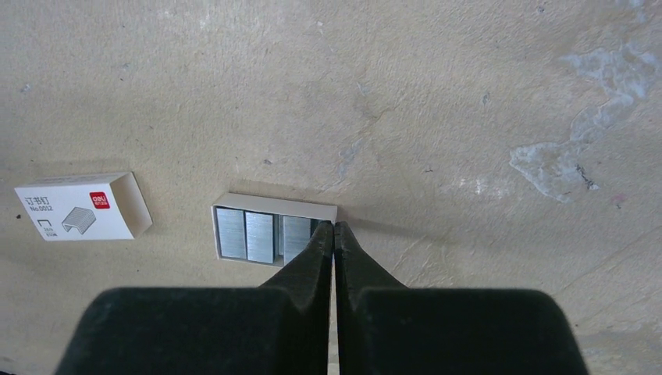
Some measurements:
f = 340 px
Need depth of the point at [96, 255] from the camera. Report lengths in centimeters.
=> Looking through the camera, the point at [96, 255] is about 19 cm away.
Please report how much more distance separates the camera from the point at [112, 130] than from the point at [544, 37]. Report lengths in centimeters.
=> The distance from the camera to the point at [112, 130] exceeds that to the point at [544, 37] by 4 cm.
distance from camera to the point at [338, 62]? Report lengths in centimeters.
=> The point at [338, 62] has a depth from the camera of 13 cm.
I need to know which of the point at [478, 42] and the point at [72, 211] is farther from the camera.
=> Between the point at [478, 42] and the point at [72, 211], the greater distance from the camera belongs to the point at [72, 211].
